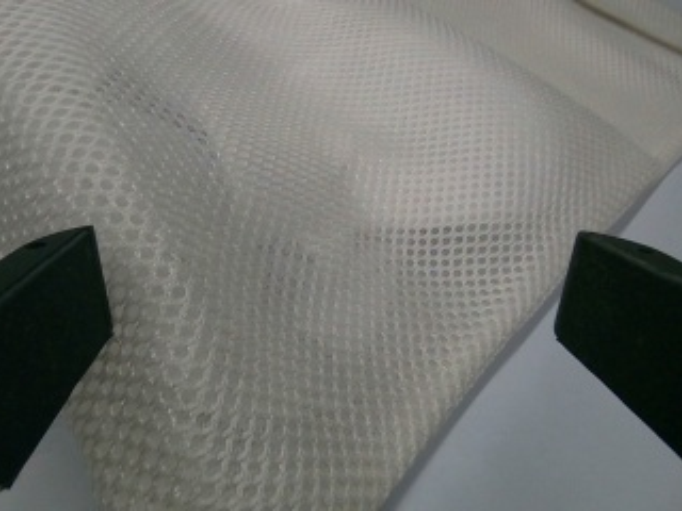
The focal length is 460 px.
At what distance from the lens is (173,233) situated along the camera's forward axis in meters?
0.117

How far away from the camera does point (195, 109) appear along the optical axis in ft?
0.507

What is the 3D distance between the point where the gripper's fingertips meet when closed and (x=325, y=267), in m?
0.038

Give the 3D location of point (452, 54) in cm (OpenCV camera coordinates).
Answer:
(5.2, -9.4, 22.1)

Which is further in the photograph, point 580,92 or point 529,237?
point 580,92

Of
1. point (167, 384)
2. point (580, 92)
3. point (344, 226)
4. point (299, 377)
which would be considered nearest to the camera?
point (167, 384)

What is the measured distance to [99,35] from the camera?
14.6 cm

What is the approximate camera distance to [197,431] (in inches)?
4.06

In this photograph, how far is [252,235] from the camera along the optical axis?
0.140 metres

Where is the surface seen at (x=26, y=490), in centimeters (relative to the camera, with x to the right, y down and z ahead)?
(-8.6, 6.5, 11.8)

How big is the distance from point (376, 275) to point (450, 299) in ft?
0.088

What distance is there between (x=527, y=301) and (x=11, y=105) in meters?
0.169

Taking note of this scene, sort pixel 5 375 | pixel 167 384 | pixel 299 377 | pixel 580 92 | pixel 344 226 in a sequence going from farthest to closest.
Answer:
pixel 580 92 → pixel 344 226 → pixel 299 377 → pixel 167 384 → pixel 5 375

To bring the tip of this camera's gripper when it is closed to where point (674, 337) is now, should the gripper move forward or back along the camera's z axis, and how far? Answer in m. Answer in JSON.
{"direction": "back", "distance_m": 0.040}

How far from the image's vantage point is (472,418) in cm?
15.6

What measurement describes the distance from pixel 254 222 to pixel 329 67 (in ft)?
0.330

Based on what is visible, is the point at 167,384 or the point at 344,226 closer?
the point at 167,384

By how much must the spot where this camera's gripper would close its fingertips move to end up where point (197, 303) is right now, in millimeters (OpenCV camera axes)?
(-36, 10, 1)

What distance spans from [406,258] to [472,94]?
0.289 ft

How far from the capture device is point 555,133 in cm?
20.0

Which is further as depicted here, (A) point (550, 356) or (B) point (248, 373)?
(A) point (550, 356)

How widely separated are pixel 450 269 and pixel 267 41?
0.427 ft

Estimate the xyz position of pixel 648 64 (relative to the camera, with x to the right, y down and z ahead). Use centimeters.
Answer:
(18.4, -11.5, 29.4)

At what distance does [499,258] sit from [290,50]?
0.422 feet

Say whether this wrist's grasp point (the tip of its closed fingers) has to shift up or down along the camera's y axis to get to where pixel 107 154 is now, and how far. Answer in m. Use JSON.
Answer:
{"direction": "up", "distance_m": 0.029}

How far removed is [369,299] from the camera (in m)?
0.151

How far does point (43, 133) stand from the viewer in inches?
4.51
